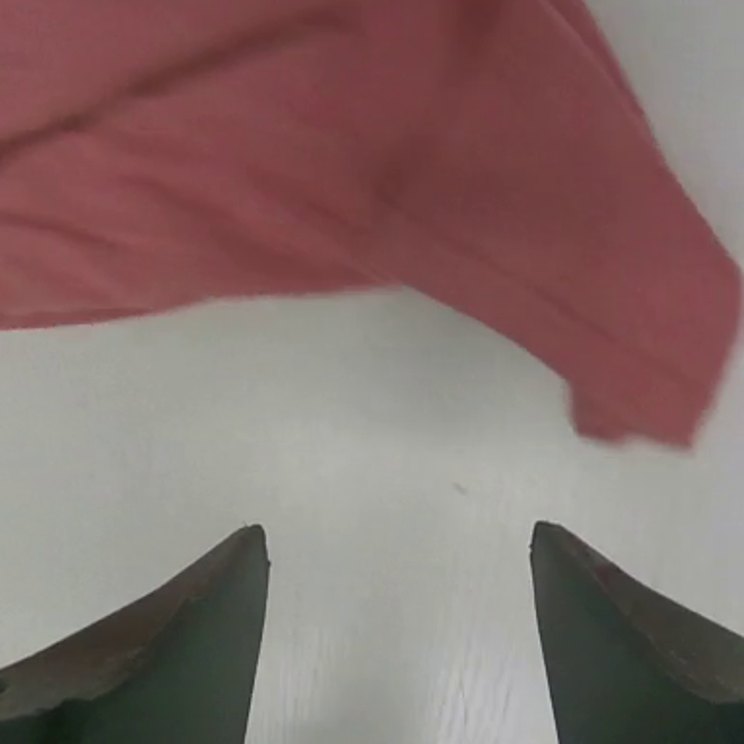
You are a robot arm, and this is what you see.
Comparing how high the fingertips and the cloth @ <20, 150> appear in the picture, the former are lower.
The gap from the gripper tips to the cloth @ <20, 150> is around 0.207 metres.
